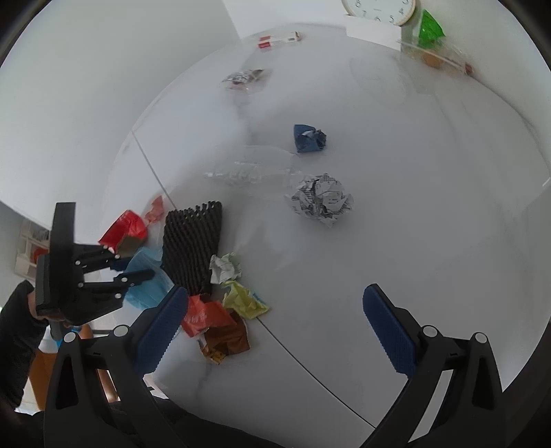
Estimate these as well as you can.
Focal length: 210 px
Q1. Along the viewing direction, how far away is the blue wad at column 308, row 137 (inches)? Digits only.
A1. 11.4

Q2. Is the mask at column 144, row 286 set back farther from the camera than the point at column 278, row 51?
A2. no

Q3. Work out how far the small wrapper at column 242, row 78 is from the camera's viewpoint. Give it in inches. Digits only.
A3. 15.9

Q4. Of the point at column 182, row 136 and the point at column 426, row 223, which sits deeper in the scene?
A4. point at column 182, row 136

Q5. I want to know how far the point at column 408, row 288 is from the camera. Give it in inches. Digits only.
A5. 8.1

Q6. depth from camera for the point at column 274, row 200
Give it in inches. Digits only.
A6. 11.6

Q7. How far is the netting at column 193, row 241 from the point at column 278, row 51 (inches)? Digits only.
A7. 23.5

